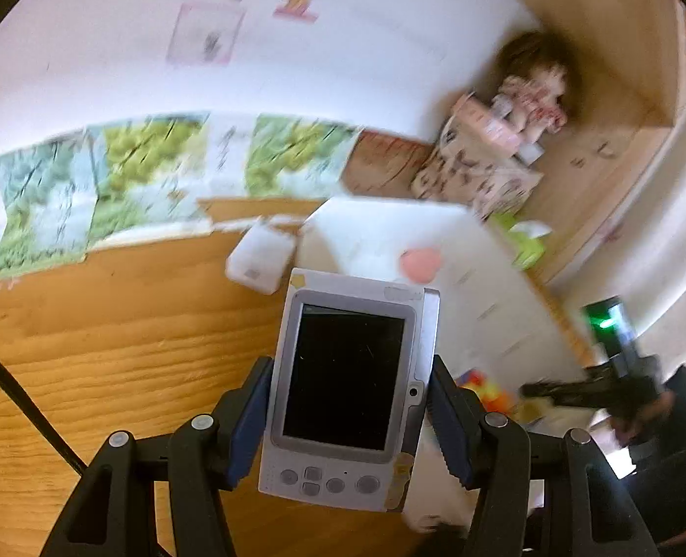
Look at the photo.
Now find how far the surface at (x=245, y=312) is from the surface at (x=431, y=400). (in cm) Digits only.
21
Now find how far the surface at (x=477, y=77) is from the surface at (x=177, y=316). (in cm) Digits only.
57
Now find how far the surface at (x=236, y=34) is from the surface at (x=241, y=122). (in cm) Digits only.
12
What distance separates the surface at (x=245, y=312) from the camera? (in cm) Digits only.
27
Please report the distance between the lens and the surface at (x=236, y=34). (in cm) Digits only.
23
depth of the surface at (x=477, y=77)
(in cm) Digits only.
41
